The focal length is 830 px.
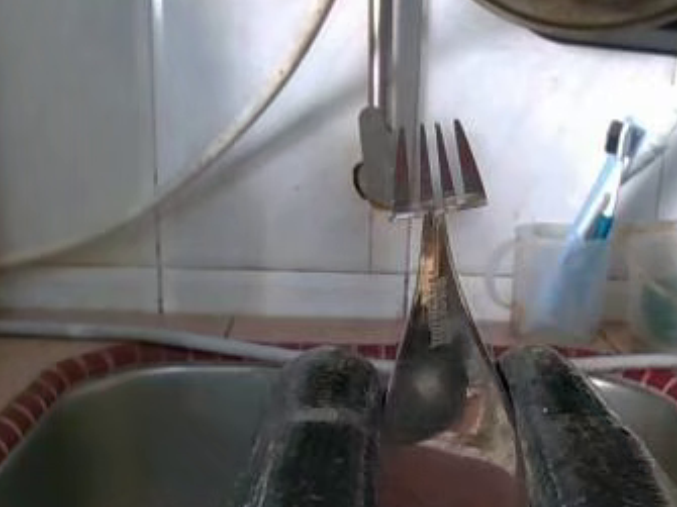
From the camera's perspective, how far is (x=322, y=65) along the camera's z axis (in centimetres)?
60.3

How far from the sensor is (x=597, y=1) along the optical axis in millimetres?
547

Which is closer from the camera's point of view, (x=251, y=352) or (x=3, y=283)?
(x=251, y=352)

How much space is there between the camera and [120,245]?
0.628 metres

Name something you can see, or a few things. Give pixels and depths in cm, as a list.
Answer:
- silver metal fork (431, 368): 10.2 cm

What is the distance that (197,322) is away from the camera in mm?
617

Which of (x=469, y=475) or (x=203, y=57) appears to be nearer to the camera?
(x=469, y=475)

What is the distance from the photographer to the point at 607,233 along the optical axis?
567 millimetres

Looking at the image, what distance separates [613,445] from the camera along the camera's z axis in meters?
0.073

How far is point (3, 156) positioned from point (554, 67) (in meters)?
0.411

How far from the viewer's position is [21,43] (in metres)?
0.598

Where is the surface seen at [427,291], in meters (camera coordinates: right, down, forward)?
(0.013, 0.006, 0.118)

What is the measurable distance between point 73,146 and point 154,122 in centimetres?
6.2

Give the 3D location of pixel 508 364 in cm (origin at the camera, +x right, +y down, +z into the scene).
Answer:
(2.1, 1.4, 9.7)

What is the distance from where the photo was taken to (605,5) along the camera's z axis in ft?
1.799

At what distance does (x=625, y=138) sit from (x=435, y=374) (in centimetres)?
46.4

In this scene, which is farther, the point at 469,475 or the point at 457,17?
the point at 457,17

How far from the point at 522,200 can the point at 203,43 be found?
0.864 ft
